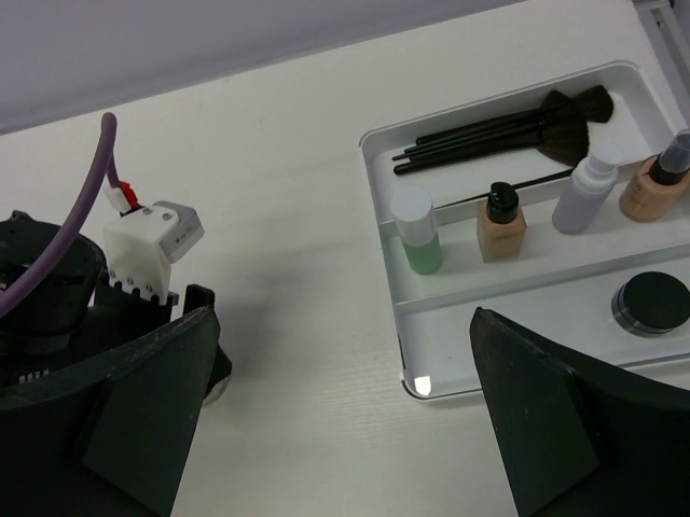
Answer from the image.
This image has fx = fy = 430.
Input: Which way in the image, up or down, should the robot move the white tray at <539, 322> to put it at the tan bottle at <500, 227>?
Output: Up
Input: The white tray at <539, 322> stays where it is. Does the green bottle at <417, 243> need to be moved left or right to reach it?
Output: Right
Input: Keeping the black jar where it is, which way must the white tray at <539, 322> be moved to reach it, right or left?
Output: Right
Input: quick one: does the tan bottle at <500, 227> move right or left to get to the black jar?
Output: Right
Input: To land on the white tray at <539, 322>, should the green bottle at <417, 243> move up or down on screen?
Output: Down
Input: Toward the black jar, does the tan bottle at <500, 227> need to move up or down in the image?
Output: Down
